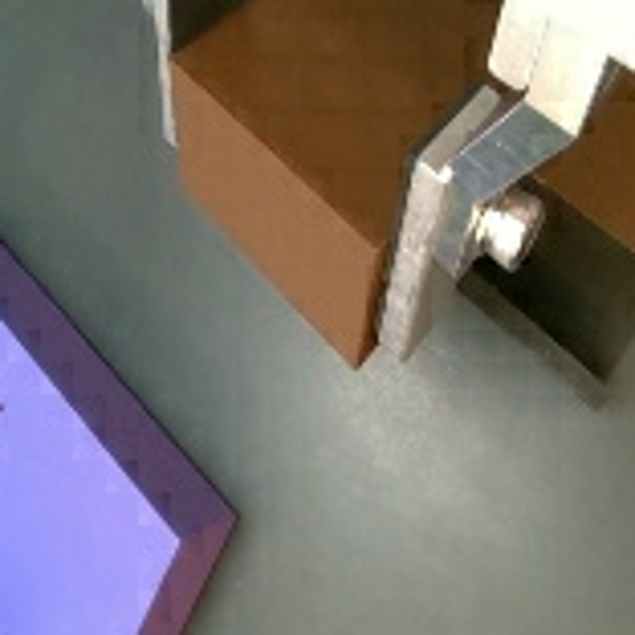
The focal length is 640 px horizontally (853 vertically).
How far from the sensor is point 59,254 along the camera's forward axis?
335mm

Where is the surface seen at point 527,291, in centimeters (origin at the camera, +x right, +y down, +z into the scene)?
(7.9, -0.7, 25.0)

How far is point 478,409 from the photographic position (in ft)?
0.85

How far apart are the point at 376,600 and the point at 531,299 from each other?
0.365 feet

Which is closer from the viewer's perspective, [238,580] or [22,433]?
[22,433]

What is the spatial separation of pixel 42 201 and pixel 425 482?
0.759ft

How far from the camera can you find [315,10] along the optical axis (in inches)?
6.56

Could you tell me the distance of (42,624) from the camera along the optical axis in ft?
0.85

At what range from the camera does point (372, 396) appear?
0.28m

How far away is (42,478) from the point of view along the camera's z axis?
0.865ft

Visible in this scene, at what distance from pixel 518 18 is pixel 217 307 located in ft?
0.70

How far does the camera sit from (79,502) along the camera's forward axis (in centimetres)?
25.7

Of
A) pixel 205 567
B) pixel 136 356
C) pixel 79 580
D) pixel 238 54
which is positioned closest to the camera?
pixel 238 54

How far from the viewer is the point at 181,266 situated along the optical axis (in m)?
0.31

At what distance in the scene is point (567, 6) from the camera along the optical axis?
0.228 feet

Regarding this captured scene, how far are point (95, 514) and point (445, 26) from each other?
191 millimetres

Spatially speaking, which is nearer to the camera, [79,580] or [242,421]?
[79,580]

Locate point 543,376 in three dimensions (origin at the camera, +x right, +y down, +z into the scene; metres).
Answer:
(0.086, 0.017, 0.253)

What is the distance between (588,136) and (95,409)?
0.21 meters

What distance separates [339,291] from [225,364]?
0.17 m

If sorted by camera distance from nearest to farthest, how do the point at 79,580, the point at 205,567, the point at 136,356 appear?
the point at 79,580, the point at 205,567, the point at 136,356

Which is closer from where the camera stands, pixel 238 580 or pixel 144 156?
pixel 238 580

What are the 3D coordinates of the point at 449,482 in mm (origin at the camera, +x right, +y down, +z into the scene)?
(53, 50, 262)
